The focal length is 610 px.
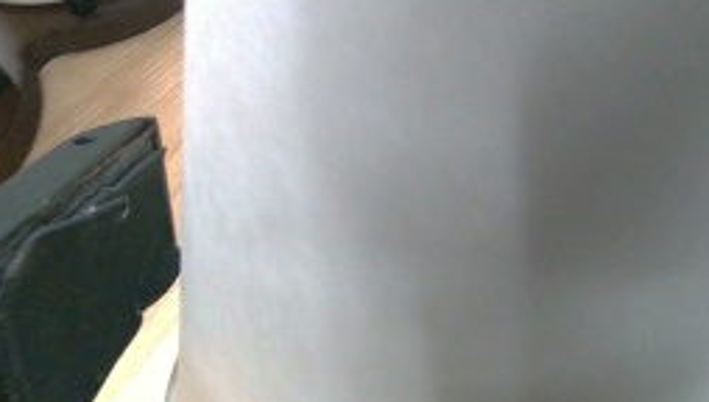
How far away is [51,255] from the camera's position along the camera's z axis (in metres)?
0.070

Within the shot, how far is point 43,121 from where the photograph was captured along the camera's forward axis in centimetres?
20.1

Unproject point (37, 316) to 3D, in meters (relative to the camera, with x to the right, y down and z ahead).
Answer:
(-0.033, 0.012, 0.069)

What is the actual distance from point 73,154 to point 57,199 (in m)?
0.011

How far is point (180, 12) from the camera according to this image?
224 millimetres

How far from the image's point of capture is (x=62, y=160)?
0.081 meters

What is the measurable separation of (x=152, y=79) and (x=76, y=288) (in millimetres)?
148

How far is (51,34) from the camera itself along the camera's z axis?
0.208m

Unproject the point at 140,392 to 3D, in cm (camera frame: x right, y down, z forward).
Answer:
(-5.0, 4.5, 15.6)

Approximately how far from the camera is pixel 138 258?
0.083m

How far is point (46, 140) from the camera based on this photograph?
197 mm

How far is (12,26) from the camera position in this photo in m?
0.208

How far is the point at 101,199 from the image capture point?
7.7 centimetres

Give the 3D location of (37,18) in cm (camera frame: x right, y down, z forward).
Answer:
(-10.5, -6.1, 20.9)
